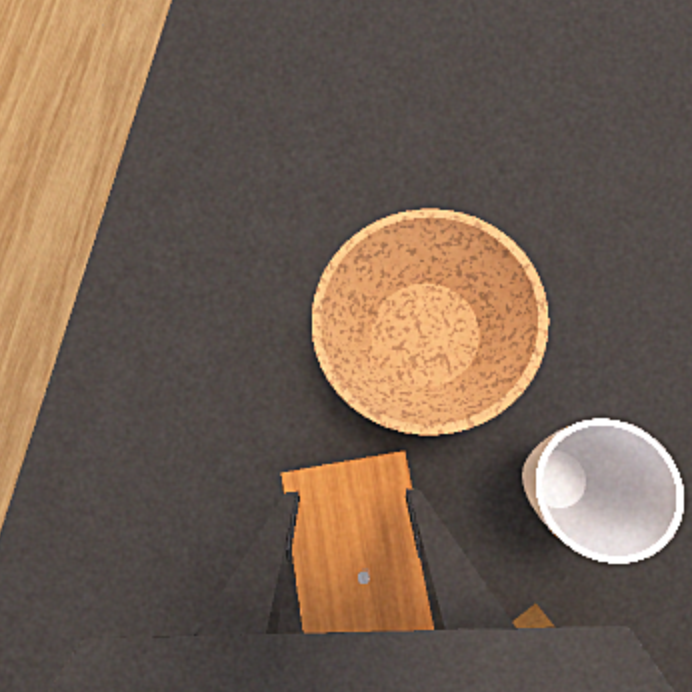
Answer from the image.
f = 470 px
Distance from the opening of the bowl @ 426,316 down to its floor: 3 centimetres
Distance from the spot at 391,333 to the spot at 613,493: 12 centimetres
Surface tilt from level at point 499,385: 60°
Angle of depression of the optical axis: 75°
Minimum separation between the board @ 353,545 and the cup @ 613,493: 5 centimetres
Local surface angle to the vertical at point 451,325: 90°
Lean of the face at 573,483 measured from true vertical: 89°
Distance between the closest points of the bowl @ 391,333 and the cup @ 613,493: 2 centimetres
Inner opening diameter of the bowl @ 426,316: 9 centimetres
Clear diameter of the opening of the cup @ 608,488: 4 centimetres
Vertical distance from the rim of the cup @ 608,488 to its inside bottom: 6 centimetres
